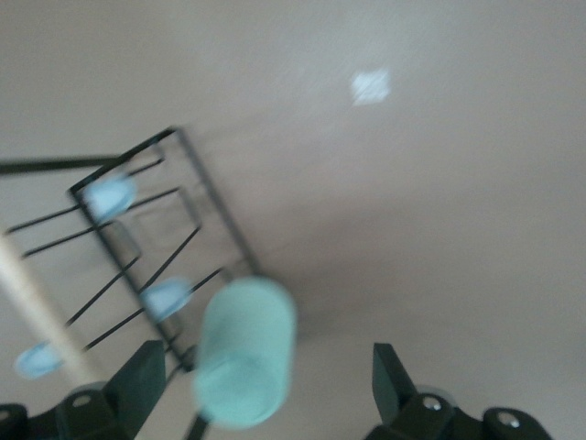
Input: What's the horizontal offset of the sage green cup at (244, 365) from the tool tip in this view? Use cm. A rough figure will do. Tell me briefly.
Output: Measured left/right from the fingertips, the sage green cup at (244, 365) sits 2 centimetres left.
